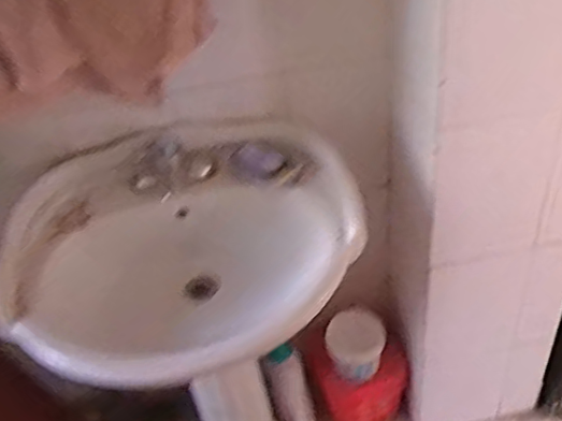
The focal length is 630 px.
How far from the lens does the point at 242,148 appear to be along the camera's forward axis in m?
1.09

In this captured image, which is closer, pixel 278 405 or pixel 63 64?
pixel 63 64

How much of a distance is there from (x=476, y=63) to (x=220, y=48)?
40.1 centimetres

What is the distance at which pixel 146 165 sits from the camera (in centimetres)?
108.8

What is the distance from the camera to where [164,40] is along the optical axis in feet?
3.07

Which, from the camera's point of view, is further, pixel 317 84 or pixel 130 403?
pixel 130 403

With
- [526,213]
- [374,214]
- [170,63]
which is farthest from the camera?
[374,214]

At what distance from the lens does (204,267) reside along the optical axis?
1.12 m

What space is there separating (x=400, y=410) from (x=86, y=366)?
0.87 metres

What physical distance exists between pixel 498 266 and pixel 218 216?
0.53 metres

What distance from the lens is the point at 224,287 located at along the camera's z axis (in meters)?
1.12

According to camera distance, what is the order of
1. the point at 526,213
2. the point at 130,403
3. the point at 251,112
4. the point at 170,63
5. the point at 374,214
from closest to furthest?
the point at 170,63 < the point at 526,213 < the point at 251,112 < the point at 374,214 < the point at 130,403

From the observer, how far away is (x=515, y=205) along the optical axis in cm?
104.4

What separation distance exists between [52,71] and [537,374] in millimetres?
1146

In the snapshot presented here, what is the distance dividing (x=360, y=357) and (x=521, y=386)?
388mm

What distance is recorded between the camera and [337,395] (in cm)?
142.3

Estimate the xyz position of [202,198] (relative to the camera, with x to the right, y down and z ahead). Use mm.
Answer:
(-133, -21, 1085)

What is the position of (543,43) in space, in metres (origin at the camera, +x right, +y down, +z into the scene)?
(0.361, -0.230, 0.852)

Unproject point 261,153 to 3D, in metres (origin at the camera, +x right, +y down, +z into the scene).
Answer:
(-0.033, -0.099, 1.089)

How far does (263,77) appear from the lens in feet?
3.71

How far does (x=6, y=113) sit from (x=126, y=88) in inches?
8.13

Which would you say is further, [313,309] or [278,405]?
[278,405]

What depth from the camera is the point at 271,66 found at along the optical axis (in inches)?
43.98
